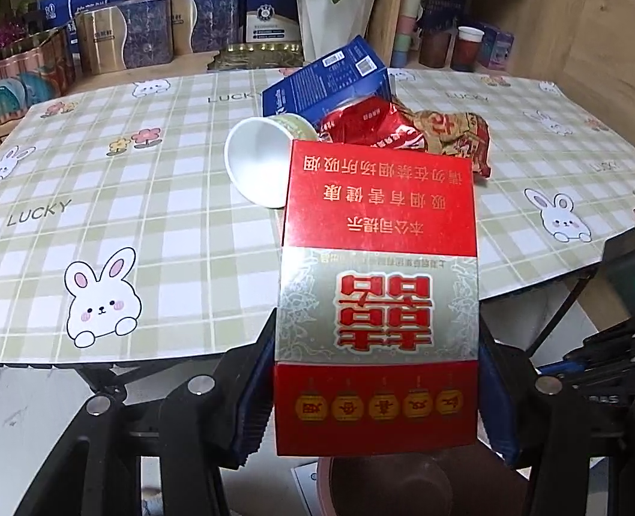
**Which is further off, the surface at 388,506 or the rose vase @ 337,17? Use a full sentence.**
Comparing the surface at 388,506 with the rose vase @ 337,17, the object at greater depth is the rose vase @ 337,17.

**Which is further off, the blue box @ 328,83 or the surface at 479,381? Use a full sentence.**
Comparing the blue box @ 328,83 with the surface at 479,381, the object at greater depth is the blue box @ 328,83.

**Which is further off, the brown round bin @ 328,510 or the surface at 128,361? Use a full sentence.**
Comparing the brown round bin @ 328,510 with the surface at 128,361, the object at greater depth is the brown round bin @ 328,510.

**Which is further off, the tipped white paper cup @ 261,161 or the surface at 477,399? Use a full sentence.**
Comparing the tipped white paper cup @ 261,161 with the surface at 477,399, the object at greater depth is the tipped white paper cup @ 261,161.

**How far into the scene is the plaid tablecloth @ 75,191, counting from the camera? Use a full sentence.**
The plaid tablecloth @ 75,191 sits 36.1 cm from the camera.

